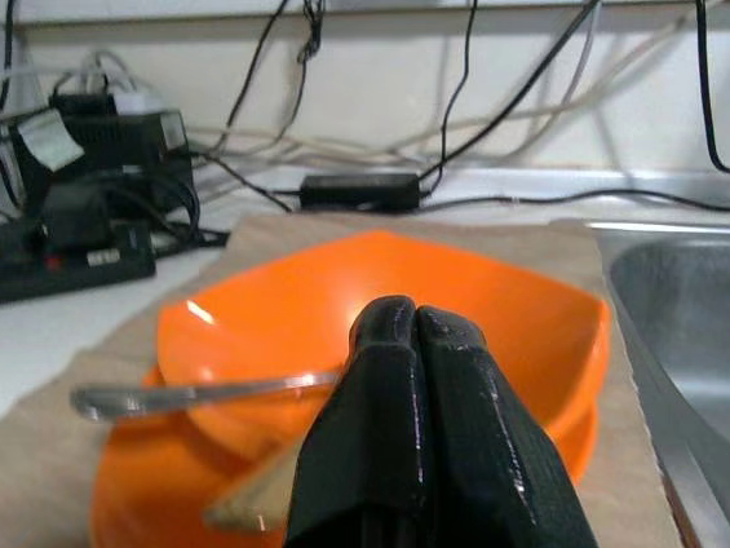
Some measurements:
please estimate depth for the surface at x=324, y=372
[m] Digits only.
0.269
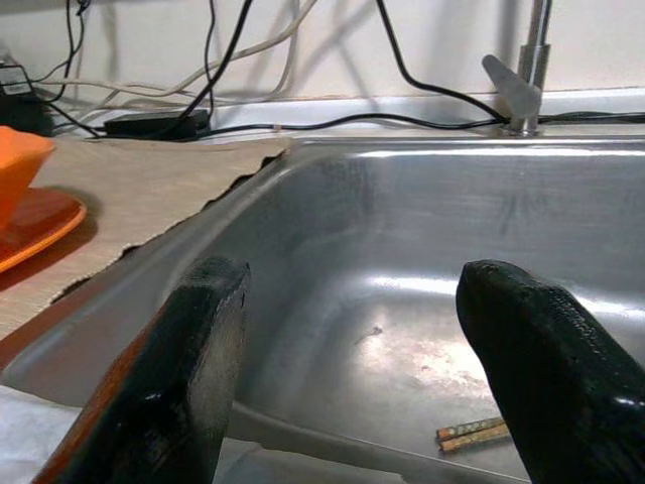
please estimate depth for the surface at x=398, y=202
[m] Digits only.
0.451
